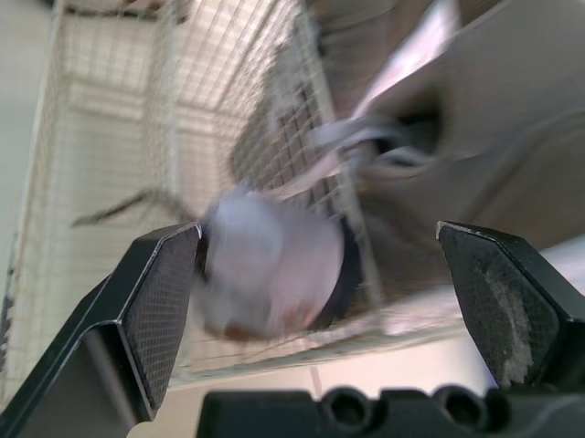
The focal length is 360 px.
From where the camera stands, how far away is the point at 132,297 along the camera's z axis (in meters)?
0.06

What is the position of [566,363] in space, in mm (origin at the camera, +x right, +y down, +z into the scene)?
(49, 26, 62)

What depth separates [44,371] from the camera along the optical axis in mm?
55

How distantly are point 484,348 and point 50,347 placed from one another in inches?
3.52

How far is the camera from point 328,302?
0.464ft

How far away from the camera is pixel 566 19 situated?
0.07 meters

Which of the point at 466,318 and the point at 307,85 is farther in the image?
the point at 307,85

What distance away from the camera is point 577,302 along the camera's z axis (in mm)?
62

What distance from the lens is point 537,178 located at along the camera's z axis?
88mm

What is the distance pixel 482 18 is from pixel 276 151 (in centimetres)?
20.2

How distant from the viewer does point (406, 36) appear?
193 mm

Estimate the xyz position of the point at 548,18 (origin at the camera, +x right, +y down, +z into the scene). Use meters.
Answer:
(0.056, -0.043, 0.075)

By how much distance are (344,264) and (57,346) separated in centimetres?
10.9

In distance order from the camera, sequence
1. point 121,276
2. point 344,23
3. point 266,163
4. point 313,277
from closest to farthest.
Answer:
point 121,276 → point 313,277 → point 344,23 → point 266,163

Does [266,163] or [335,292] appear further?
[266,163]

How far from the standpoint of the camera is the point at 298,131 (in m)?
0.25

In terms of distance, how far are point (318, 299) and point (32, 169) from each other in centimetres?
16.4

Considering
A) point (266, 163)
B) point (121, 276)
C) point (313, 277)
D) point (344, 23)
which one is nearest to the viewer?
point (121, 276)

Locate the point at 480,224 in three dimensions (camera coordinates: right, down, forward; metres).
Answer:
(0.054, 0.002, 0.101)

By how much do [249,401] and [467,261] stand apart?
0.216 feet

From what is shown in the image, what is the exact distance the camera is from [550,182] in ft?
0.28

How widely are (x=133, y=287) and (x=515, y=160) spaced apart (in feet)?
0.31

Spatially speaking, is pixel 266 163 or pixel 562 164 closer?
pixel 562 164
